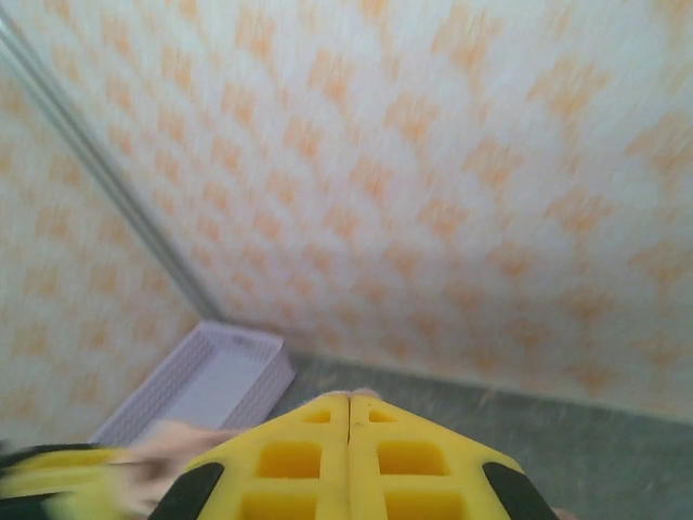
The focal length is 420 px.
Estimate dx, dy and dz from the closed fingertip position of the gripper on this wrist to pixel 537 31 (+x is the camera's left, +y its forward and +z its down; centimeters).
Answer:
(-14.5, 23.3, -21.0)

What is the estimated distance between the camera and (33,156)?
2.147 feet

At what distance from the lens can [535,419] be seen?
0.55 m

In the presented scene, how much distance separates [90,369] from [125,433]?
13.8cm

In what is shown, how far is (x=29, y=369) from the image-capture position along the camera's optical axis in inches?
25.89

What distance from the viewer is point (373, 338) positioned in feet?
2.34

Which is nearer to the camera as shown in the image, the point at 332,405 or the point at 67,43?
the point at 332,405

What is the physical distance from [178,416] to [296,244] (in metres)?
0.43

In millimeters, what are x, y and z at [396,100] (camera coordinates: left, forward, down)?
(-45, 418, -155)

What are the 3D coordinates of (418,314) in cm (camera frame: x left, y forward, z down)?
(-9.9, 62.0, 8.5)

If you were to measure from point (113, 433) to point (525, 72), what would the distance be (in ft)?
2.75

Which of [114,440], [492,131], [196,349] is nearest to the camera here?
[492,131]

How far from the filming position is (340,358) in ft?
2.54

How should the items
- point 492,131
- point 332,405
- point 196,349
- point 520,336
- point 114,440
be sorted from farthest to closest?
point 196,349 > point 114,440 > point 520,336 > point 492,131 > point 332,405

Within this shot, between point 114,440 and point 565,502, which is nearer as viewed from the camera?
point 565,502

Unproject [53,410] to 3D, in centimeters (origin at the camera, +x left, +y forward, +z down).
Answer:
(48.6, 68.5, 25.1)

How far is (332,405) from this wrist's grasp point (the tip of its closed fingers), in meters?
0.01

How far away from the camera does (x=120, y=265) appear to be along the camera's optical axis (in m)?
0.77

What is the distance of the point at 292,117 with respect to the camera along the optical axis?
1.610 ft

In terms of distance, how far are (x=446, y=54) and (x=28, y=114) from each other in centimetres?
64.8

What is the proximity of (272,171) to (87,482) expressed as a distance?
426 millimetres

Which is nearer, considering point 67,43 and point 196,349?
point 67,43

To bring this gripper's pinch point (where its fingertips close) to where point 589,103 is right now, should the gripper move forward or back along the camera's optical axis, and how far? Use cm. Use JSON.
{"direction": "forward", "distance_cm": 24.9}

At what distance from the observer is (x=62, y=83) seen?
2.114ft

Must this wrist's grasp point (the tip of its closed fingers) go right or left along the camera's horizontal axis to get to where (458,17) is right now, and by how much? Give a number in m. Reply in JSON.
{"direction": "right", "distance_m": 0.088}

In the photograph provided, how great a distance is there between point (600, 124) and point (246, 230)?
0.51 meters

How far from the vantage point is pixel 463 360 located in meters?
0.64
